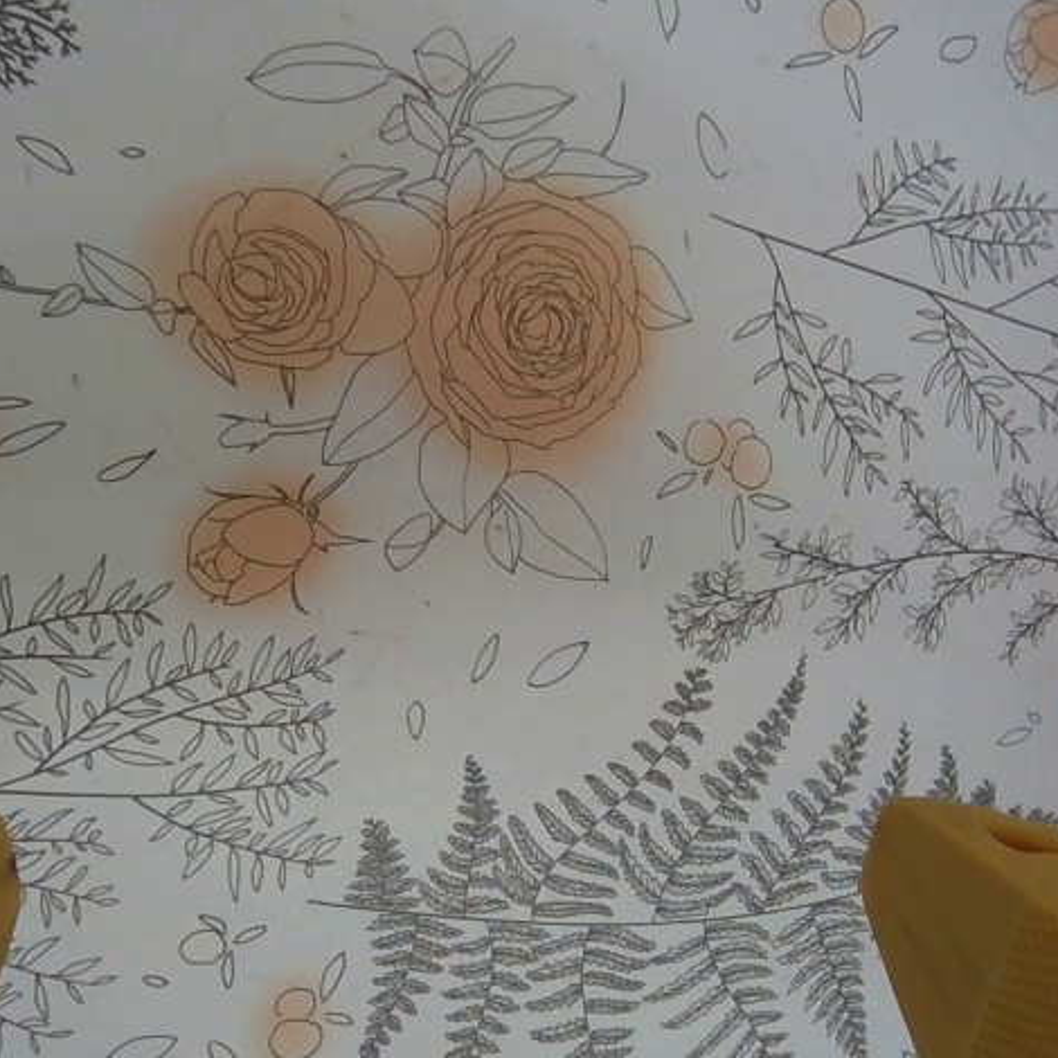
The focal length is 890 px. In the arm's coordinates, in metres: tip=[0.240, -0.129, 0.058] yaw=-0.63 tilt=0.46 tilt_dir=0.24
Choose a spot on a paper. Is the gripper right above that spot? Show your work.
Paper: at (437, 462)
Spot straight below the gripper: (341, 708)
Offset right in the picture ≈ 0.016 m
Offset up in the picture ≈ 0.039 m
Picture right, in the arm's axes = (cos(yaw), sin(yaw)) = (cos(-0.63), sin(-0.63)) = (0.808, -0.589)
Picture up, in the arm's axes = (-sin(yaw), cos(yaw)) = (0.589, 0.808)
Move = offset right * picture right + offset up * picture up = 0.016 * (0.808, -0.589) + 0.039 * (0.589, 0.808) = (0.036, 0.022) m
New position = tip + move = (0.240, -0.129) + (0.036, 0.022) = (0.276, -0.107) m
Distance to move = sqrt(0.036^2 + 0.022^2) = 0.042 m
Lined up (within 0.02 m)? 0.042 >= 0.02, so no
